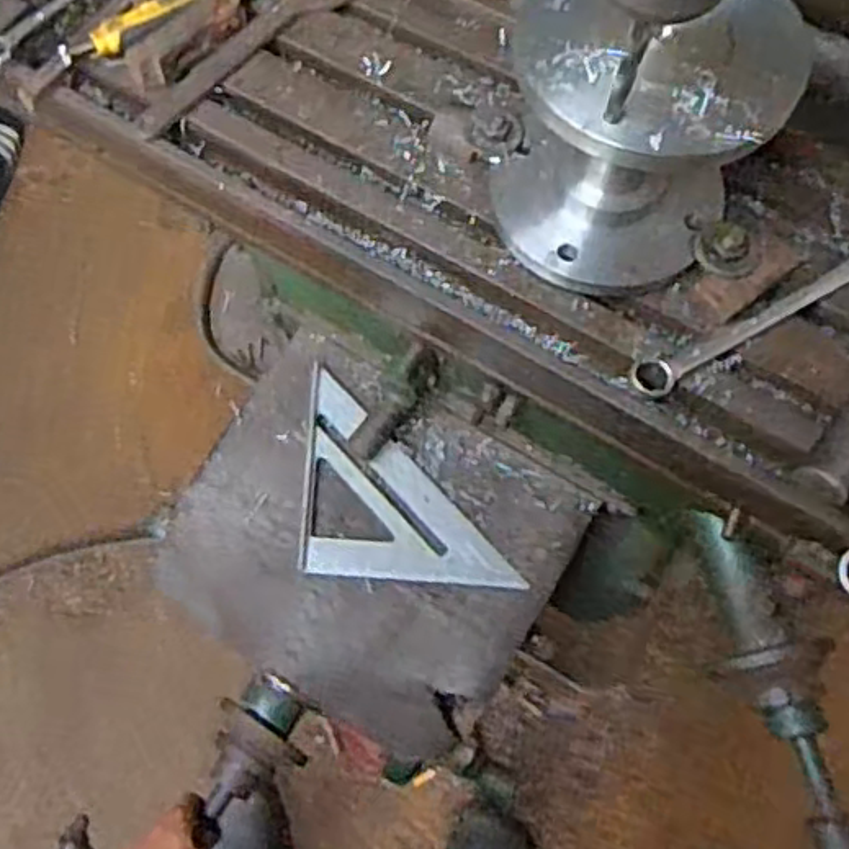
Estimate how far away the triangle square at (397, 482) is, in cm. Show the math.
Edge pixels: (319, 365), (527, 590)
Physical span ≈ 25.0 cm
Span in the image = √((527 - 319)² + (590 - 365)²) = 306 px
Focal length ≈ 930 px
Depth = focal length · physical span / span in the image = 930 · 25.0 / 306 = 76.0 cm
